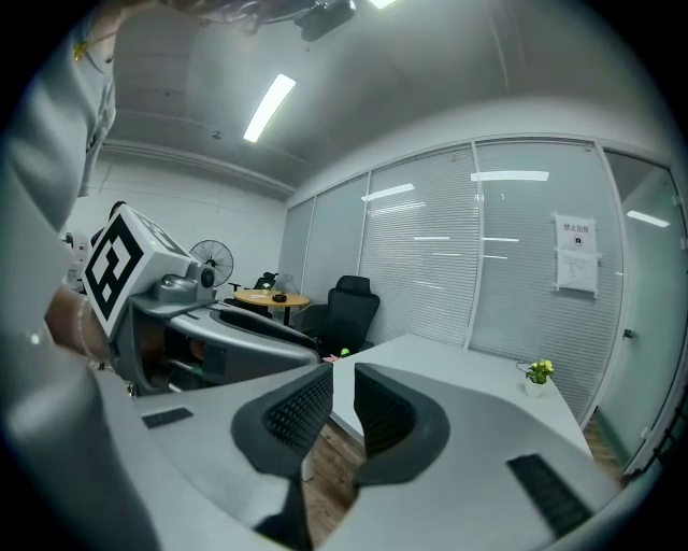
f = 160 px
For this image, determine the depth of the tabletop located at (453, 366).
About 2.2 feet.
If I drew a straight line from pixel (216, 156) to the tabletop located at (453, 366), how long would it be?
About 13.1 feet.
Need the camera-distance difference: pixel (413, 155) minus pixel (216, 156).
About -2.5 feet.
